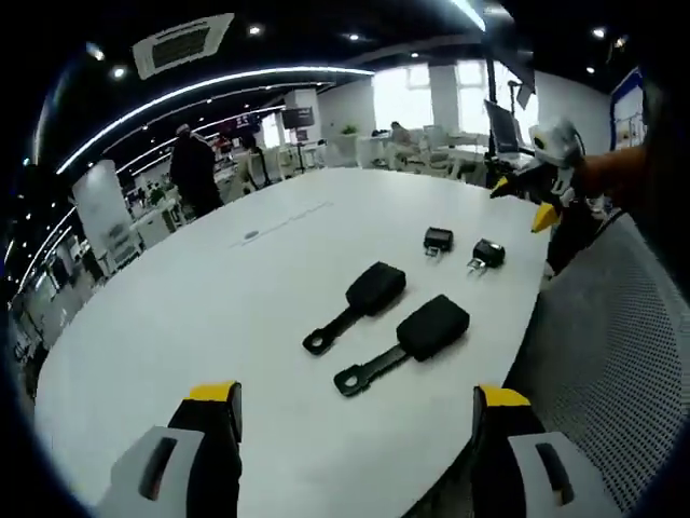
**Which is closer to the camera if you compare the surface at (300,260) and the surface at (337,182)?**
The surface at (300,260)

**Which is closer to the camera if you compare the surface at (454,417) and the surface at (161,247)?**
The surface at (454,417)

**Which is closer to the camera if you compare the surface at (543,270) and the surface at (236,225)?**
The surface at (543,270)

**From the camera, how far is the surface at (336,243)? Round it.**
Roughly 39 cm

